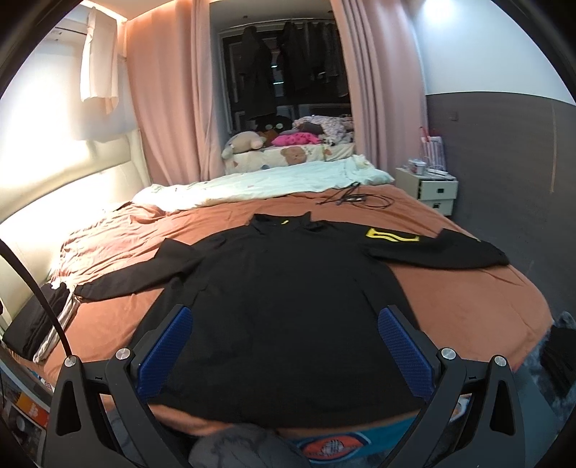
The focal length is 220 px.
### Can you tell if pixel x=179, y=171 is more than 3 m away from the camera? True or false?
False.

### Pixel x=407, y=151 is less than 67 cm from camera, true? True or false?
False.

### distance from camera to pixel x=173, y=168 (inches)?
66.7 in.

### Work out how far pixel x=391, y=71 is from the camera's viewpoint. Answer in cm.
134.7 cm.

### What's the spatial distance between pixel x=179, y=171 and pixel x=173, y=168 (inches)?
2.6 in.

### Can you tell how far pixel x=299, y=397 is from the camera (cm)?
24.3 cm.

